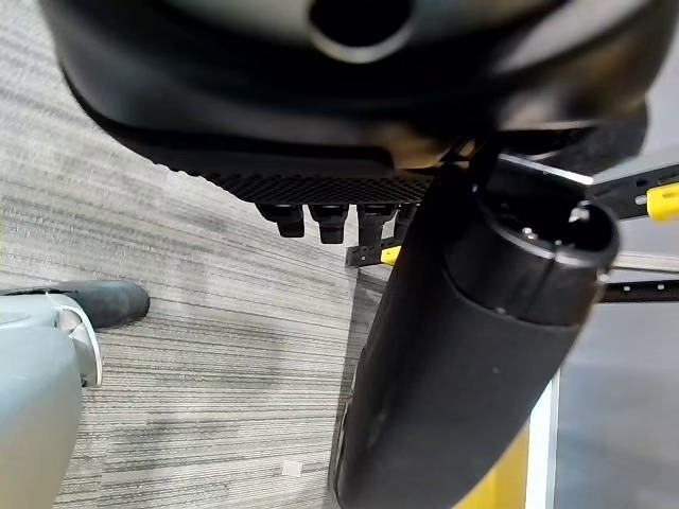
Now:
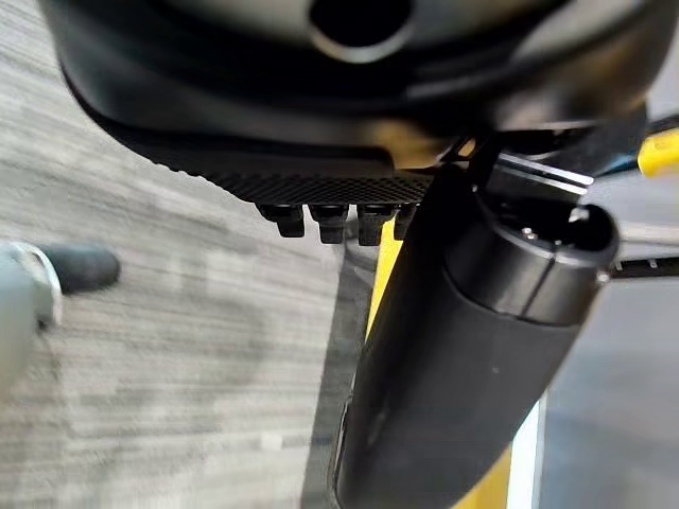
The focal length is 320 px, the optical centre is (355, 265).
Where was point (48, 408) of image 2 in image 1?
[83, 443]
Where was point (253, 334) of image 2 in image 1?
[272, 361]
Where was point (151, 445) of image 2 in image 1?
[178, 475]
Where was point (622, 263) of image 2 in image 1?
[630, 285]
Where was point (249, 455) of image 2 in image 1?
[271, 481]
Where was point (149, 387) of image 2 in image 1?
[176, 418]
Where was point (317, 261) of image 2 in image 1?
[331, 285]
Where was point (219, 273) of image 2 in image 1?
[240, 302]
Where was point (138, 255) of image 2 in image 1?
[166, 289]
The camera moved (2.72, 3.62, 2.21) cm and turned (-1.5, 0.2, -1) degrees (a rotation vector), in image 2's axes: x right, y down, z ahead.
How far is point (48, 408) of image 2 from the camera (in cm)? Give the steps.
In image 1: (83, 443)
Lens distortion: small
With the camera's turn undone = (83, 443) rotated by (1.5, -0.2, 1) degrees = (82, 428)
Parallax in x = 82 - 48 = 34 px
Pixels from centre = 82 - 355 = -273 px
Depth = (focal length · move right - pixels from centre · move ahead) / parallax = (320 · 2.72 - (-273) · 2.21) / 34 = (870.4 - (-603.33)) / 34 = 1473.73 / 34 = 43.3 cm
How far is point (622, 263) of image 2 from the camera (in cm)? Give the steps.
In image 1: (630, 285)
Lens distortion: small
With the camera's turn undone = (630, 285) rotated by (1.5, -0.2, 1) degrees = (627, 281)
Parallax in y = 281 - 263 = 18 px
Pixels from centre = 281 - 265 = 16 px
Depth = (focal length · move down - pixels from centre · move ahead) / parallax = (320 · 3.62 - 16 · 2.21) / 18 = (1158.4 - 35.36) / 18 = 1123.04 / 18 = 62.4 cm
